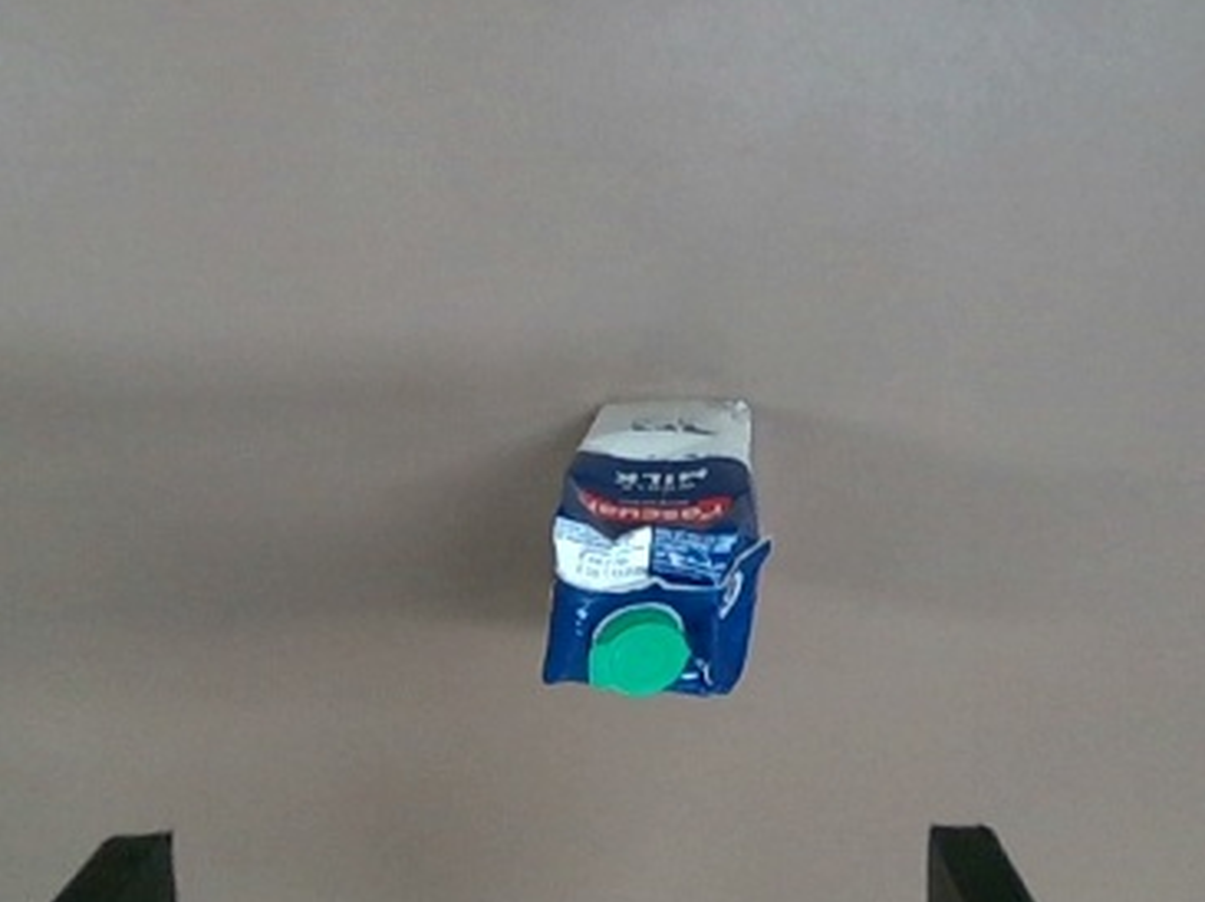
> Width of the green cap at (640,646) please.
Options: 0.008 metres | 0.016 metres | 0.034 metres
0.034 metres
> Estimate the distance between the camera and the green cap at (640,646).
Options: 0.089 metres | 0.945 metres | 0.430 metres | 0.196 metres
0.430 metres
